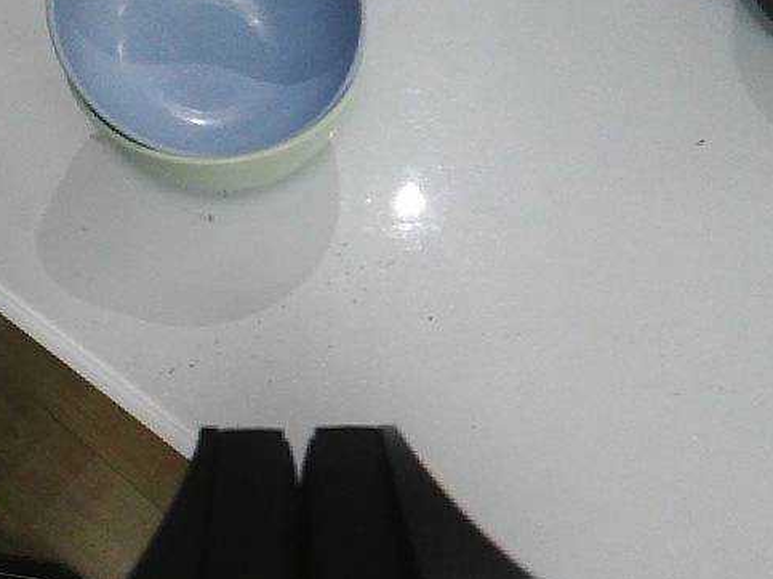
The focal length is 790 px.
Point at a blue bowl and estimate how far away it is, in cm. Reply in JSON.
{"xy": [205, 24], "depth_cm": 38.9}
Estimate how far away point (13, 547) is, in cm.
103.9
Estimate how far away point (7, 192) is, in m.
0.387
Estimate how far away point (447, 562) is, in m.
0.083
